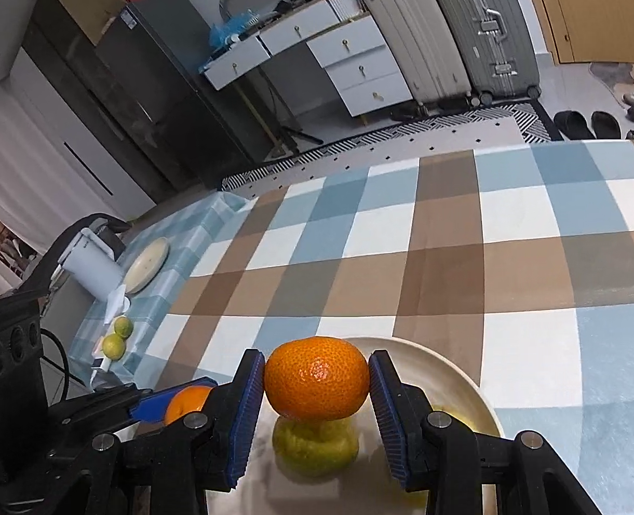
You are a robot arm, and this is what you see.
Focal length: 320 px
From the lens, the spot at pixel (x=353, y=292) is about 263 mm away.
The actual distance between the spot at pixel (x=353, y=292) and the spot at pixel (x=69, y=329) is close to 1209 mm.
Out of the spot at pixel (x=365, y=116) and the spot at pixel (x=69, y=329), closest to the camera is the spot at pixel (x=69, y=329).
The spot at pixel (x=555, y=437) is at a depth of 113 mm.
Out of the spot at pixel (x=279, y=38) and the spot at pixel (x=332, y=326), closest to the camera is the spot at pixel (x=332, y=326).
The spot at pixel (x=418, y=95) and the spot at pixel (x=279, y=38) are 736 mm apart.
Along the camera's viewing axis, the spot at pixel (x=418, y=95) is 1361 mm out.
